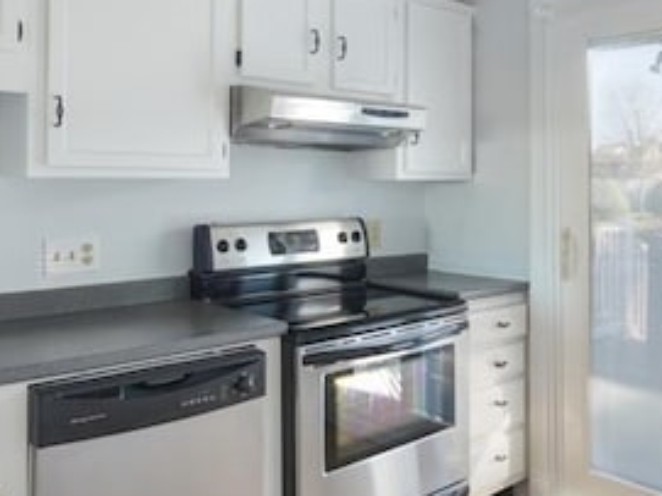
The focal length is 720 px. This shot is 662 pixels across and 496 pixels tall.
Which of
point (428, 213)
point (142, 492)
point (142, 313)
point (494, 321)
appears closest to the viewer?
point (142, 492)

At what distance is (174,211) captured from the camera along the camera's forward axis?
2.74m

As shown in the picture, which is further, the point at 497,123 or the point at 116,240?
the point at 497,123

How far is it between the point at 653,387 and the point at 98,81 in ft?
7.45

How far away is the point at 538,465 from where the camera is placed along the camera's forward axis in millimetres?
3138

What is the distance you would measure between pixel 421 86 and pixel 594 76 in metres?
0.74

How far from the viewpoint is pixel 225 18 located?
2466mm

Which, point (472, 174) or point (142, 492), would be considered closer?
point (142, 492)

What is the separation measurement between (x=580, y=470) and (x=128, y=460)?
1.89 metres

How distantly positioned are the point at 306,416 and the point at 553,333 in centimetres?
125

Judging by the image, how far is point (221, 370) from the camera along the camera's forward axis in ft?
7.02

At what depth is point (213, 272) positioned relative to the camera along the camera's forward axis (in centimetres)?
273

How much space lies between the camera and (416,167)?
3092mm

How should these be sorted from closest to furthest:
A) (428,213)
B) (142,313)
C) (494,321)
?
(142,313) < (494,321) < (428,213)

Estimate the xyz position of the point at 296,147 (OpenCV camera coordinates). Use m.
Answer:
(-0.14, -0.43, 3.02)

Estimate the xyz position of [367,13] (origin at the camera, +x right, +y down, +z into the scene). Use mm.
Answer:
(155, -972, 2867)

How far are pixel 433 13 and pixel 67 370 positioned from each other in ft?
6.97

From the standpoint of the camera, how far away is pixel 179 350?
2.07m

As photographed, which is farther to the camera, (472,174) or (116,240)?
(472,174)

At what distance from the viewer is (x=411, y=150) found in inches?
121

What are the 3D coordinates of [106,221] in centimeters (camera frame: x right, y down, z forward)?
(-78, -11, 258)

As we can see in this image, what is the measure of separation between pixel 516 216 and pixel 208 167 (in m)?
1.42

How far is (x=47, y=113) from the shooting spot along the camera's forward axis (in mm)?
2157
